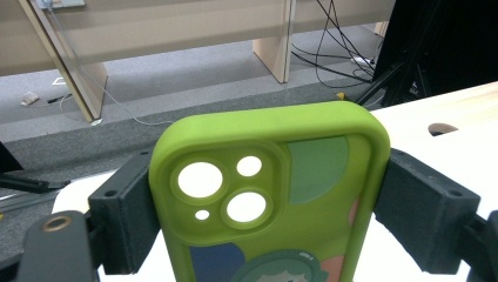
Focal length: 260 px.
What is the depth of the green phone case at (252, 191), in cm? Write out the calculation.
Physical size ≈ 6.7 cm
Opposite edges: (152, 191), (377, 191)
Apparent size = 377 - 152 = 225 px
Distance from the camera = focal length · physical size / apparent size = 260 · 6.7 / 225 = 7.7 cm
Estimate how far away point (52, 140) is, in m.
1.368
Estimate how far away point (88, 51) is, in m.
1.283
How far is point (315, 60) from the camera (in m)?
1.971
